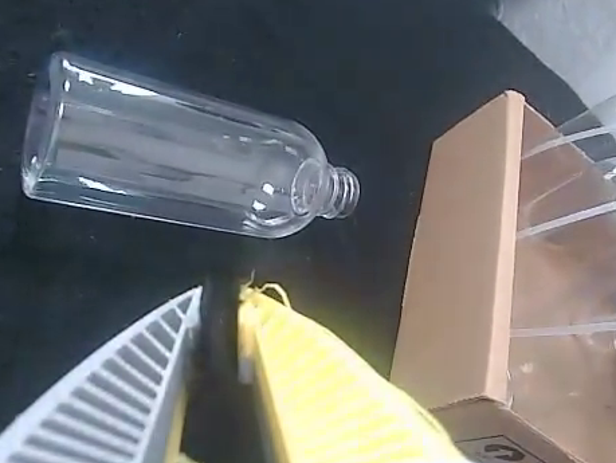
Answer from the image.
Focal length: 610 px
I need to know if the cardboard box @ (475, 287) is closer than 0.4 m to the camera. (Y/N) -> Y
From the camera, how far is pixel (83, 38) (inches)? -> It's roughly 8.7 in from the lens.
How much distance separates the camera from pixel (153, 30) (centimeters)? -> Approximately 24.2 cm.
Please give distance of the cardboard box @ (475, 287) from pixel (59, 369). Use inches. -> I get 5.5 in.
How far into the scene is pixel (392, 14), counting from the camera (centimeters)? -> Its depth is about 34.9 cm.
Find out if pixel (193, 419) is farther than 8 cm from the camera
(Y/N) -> Y
